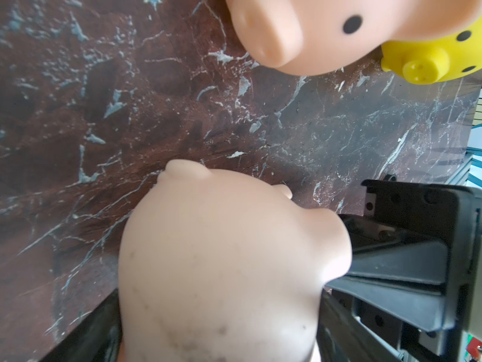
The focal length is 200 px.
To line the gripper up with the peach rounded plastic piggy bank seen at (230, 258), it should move 0.5cm right and 3.3cm up.
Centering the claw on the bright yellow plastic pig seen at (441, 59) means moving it 19.2cm right and 9.6cm up.
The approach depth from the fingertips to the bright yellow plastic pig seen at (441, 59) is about 13.5cm.
